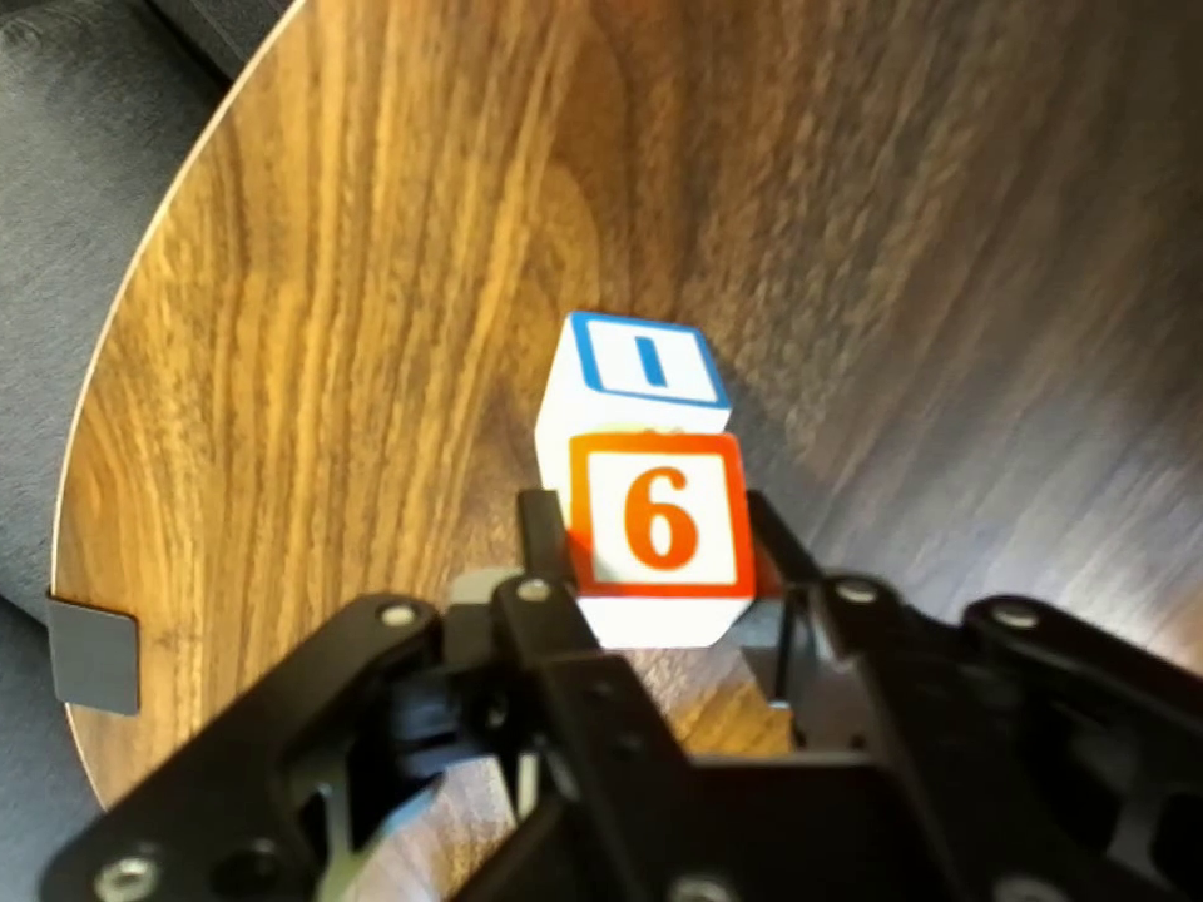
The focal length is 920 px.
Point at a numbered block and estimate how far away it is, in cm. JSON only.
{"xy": [662, 543], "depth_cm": 14.8}
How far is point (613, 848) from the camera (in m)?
0.07
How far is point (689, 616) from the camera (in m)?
0.15
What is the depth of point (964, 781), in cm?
8.3
